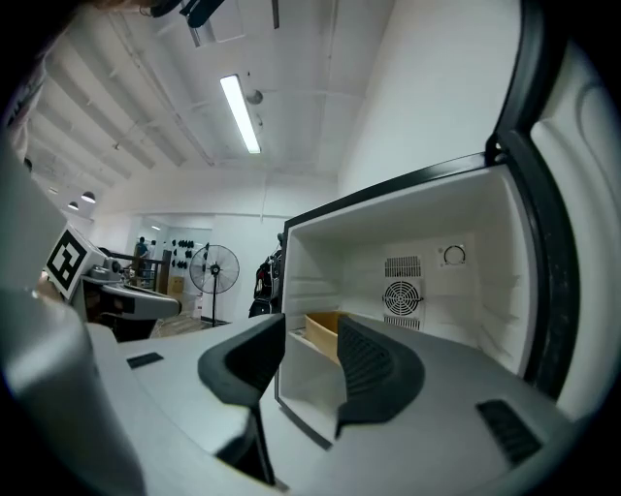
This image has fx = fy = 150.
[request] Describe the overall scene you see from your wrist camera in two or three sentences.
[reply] My gripper's two dark-tipped fingers are in front of an open, white-lined compartment that looks like a small fridge, with a yellowish container inside it. Behind it is a bright white room with a ceiling light, a standing fan and some equipment. A black-and-white square marker is visible on the left.
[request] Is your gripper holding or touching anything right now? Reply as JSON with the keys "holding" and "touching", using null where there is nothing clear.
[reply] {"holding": null, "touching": null}
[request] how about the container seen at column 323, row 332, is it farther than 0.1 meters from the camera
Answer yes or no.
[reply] Yes
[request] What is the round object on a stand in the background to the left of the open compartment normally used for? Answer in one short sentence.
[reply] It is a fan, used to move air and cool a room.
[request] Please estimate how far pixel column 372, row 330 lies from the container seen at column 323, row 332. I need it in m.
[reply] 0.17 meters
